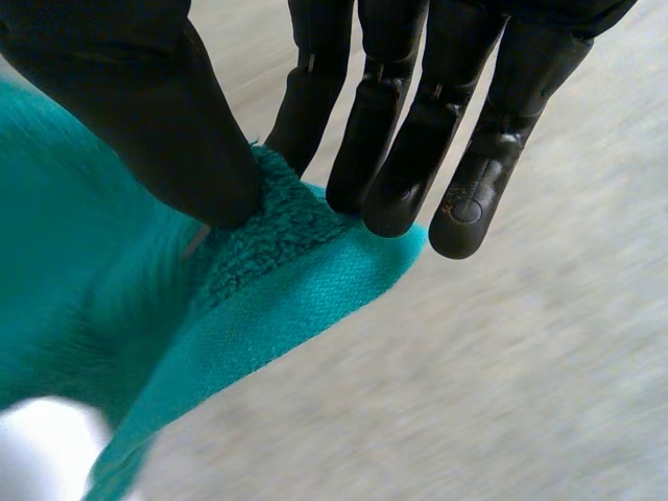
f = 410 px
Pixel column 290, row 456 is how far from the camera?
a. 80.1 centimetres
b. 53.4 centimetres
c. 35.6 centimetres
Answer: b
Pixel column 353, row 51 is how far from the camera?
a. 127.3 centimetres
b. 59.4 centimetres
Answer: b
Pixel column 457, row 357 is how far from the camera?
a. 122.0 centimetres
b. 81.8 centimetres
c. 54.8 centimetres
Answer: c
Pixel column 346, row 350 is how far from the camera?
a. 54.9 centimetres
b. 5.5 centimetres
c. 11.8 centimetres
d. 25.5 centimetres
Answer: a
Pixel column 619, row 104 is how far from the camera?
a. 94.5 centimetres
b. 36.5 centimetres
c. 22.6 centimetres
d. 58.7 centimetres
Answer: d
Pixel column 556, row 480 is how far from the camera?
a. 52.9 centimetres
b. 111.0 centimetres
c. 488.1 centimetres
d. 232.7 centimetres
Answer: a
